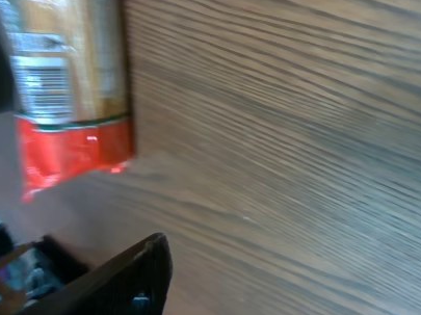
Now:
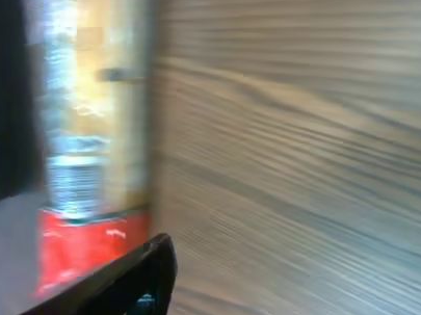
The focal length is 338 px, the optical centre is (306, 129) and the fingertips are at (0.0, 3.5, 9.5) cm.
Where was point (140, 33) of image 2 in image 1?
out of view
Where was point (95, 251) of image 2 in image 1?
[75, 157]
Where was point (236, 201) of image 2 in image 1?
[215, 107]
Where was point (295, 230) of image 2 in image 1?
[279, 137]
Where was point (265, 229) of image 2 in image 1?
[247, 136]
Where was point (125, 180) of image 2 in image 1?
[96, 86]
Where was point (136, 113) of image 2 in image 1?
[101, 11]
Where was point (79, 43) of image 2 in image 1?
out of view
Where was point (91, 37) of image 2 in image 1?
out of view
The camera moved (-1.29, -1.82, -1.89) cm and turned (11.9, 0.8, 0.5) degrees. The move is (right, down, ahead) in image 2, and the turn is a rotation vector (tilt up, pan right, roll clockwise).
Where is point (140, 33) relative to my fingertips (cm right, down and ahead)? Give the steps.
Same point in image 1: out of view, so can't triangulate
Estimated depth ≈ 23.7 cm
Right of the camera = (x − centre x) × depth ÷ focal length = (140 − 306) × 23.7 ÷ 338 = -11.6 cm
Down from the camera = (y − centre y) × depth ÷ focal length = (33 − 129) × 23.7 ÷ 338 = -6.7 cm
From the fingertips = (right, down, depth) − fingertips = (-11.6, -6.7, 23.7) − (0.0, 3.5, 9.5) = (-11.6, -10.2, 14.2) cm
Between the fingers? no
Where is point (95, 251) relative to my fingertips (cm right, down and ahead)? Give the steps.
Same point in image 1: (75, 157)
Lens distortion: small
Corrected for the turn = (75, 157) rotated by (-11.9, -0.8, -0.5) degrees = (59, 233)
Disparity in x = 59 − 95 = -36 px
Pixels from centre = 59 − 306 = -247 px
Depth = (focal length × move right − pixels from centre × move ahead) ÷ disparity = (338 × (-1.29) − (-247) × (-1.89)) ÷ (-36) = (-436.02 − 466.83) ÷ (-36) = -902.85 ÷ (-36) = 25.1 cm
Right of the camera ≈ -15.9 cm
Down from the camera ≈ 9.2 cm
From the fingertips = (right, down, depth) − fingertips = (-15.9, 9.2, 25.1) − (0.0, 3.5, 9.5) = (-15.9, 5.7, 15.6) cm
Between the fingers? no
